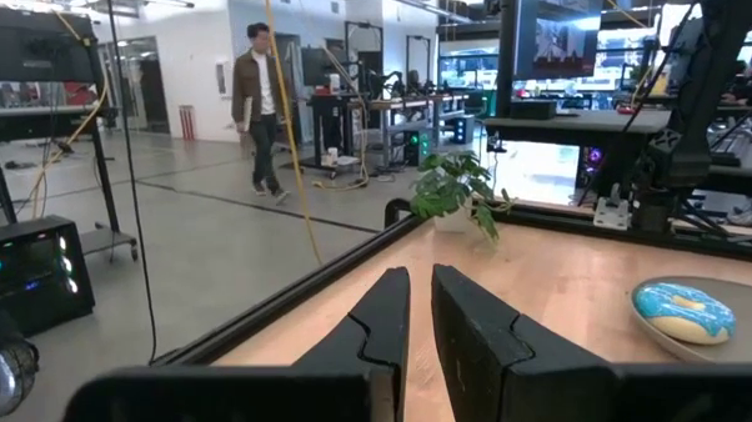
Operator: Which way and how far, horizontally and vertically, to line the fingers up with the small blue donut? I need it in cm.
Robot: 28.8 centimeters right, 18.0 centimeters down.
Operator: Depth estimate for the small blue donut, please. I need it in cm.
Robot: 41.8 centimeters.
